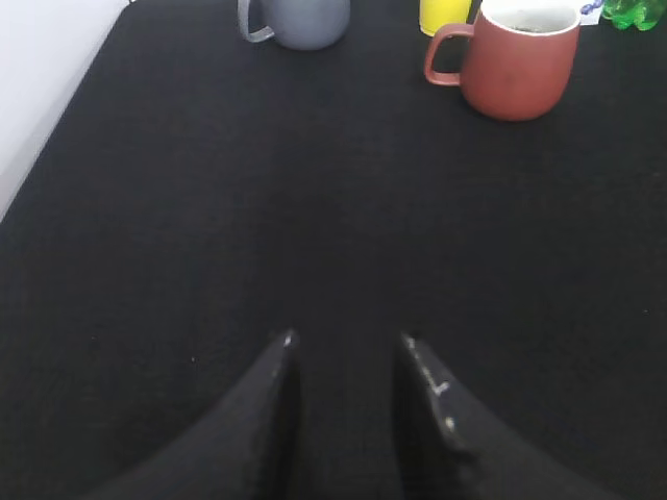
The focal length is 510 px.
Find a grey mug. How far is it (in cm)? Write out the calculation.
Location: (303, 19)
Edges: (240, 25), (347, 25)
Span in pixels = 347 − 240 = 107 px
Actual span ≈ 11.0 cm
Distance = focal length × actual span / span in pixels = 510 × 11.0 / 107 = 52.4 cm
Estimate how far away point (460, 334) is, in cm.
30.6
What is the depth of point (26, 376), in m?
0.296
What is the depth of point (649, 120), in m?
0.436
